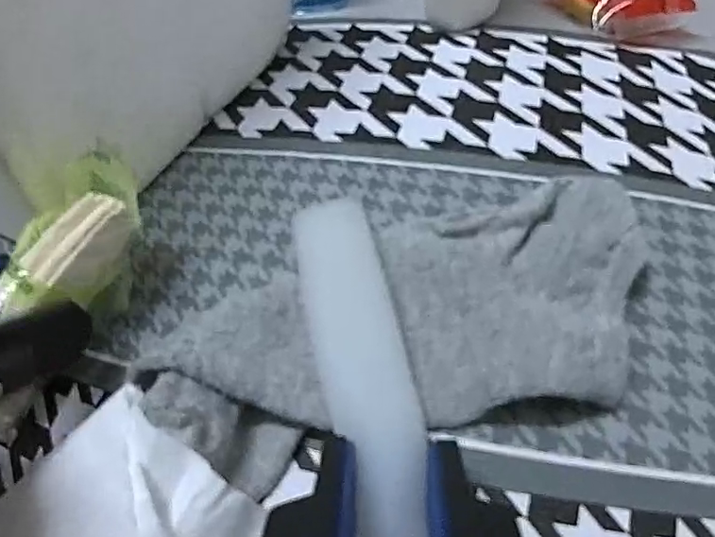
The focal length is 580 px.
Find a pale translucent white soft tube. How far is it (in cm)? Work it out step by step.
Position in the image: (343, 288)
Edge pixels: (324, 396), (413, 378)
Apparent span = sqrt((413 - 324)^2 + (396 - 378)^2) = 91 px
Physical span: about 2.2 cm
Depth = focal length * physical span / apparent span = 580 * 2.2 / 91 = 14.0 cm
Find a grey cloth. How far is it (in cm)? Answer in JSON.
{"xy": [506, 301], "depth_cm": 15.1}
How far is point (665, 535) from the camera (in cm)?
11.6
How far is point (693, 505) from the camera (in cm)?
11.9
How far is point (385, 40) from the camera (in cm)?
28.0
